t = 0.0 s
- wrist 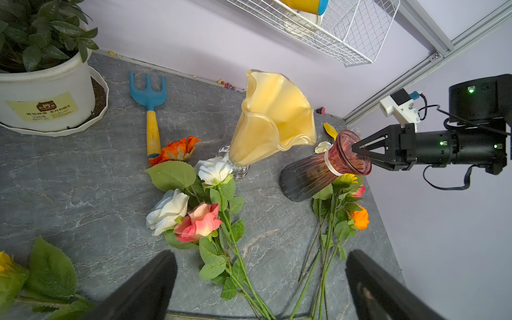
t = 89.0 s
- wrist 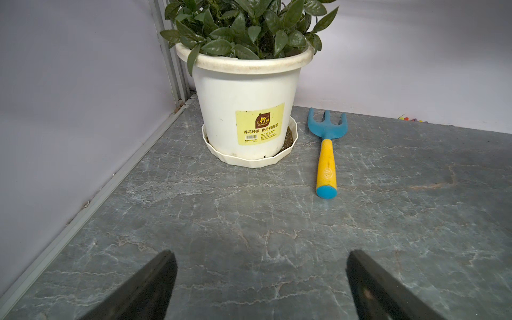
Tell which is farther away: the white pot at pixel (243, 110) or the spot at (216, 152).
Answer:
The spot at (216, 152)
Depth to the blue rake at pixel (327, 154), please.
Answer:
27.2 centimetres
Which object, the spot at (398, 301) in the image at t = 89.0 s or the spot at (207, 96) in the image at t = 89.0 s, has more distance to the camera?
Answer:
The spot at (207, 96) in the image at t = 89.0 s
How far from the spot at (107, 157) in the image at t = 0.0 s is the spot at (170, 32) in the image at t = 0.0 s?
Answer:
30.7 centimetres
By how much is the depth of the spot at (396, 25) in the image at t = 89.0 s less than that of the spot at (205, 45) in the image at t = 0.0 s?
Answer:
14.0 centimetres
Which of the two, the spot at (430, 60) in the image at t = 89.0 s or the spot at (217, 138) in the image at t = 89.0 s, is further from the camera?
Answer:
The spot at (430, 60) in the image at t = 89.0 s
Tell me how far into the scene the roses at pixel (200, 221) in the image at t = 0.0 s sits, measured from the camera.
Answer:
31.6 centimetres
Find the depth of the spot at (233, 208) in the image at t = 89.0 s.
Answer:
22.7 centimetres
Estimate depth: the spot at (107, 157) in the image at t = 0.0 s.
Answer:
33.8 centimetres
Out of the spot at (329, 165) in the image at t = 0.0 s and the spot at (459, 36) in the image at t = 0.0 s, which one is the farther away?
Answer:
The spot at (459, 36) in the image at t = 0.0 s
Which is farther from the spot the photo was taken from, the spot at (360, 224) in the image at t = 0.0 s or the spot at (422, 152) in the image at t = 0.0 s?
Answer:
The spot at (360, 224) in the image at t = 0.0 s
